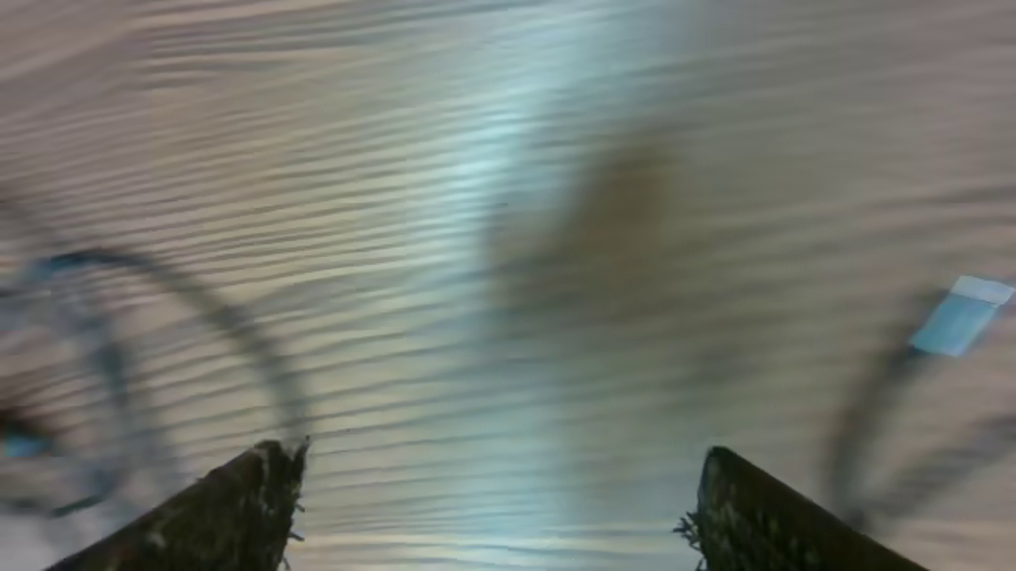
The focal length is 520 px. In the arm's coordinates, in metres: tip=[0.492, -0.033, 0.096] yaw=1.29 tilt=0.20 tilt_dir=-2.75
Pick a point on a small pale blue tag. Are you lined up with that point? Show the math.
Small pale blue tag: at (961, 314)
Where the gripper would land: (538, 304)
Error right in the image ~ 0.140 m
Error up in the image ~ 0.004 m
Image right, in the arm's axes = (cos(yaw), sin(yaw)) = (cos(1.29), sin(1.29)) = (0.277, 0.961)
Image up, in the arm's axes = (-sin(yaw), cos(yaw)) = (-0.961, 0.277)
Move = error right * image right + error up * image up = 0.140 * (0.277, 0.961) + 0.004 * (-0.961, 0.277) = (0.035, 0.136) m
Goal = tip + move = (0.492, -0.033) + (0.035, 0.136) = (0.527, 0.103) m
Distance to move = sqrt(0.035**2 + 0.136**2) = 0.140 m
Lined up (within 0.02 m)? 0.140 >= 0.02, so no
